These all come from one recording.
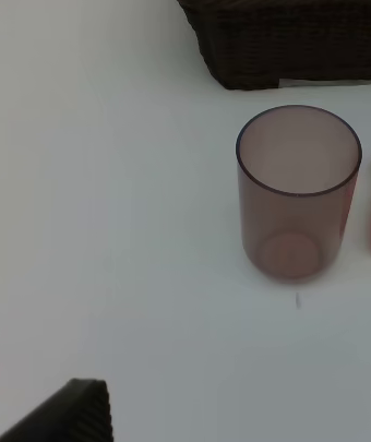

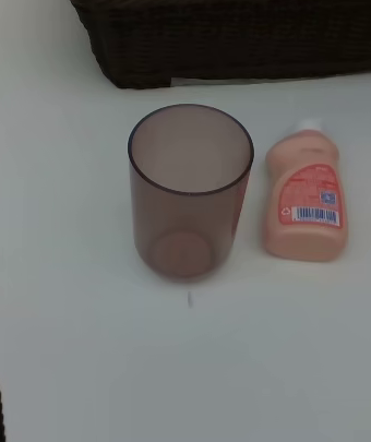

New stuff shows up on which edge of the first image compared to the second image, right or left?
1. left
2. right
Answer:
1
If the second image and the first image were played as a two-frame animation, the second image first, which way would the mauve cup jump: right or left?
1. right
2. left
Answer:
1
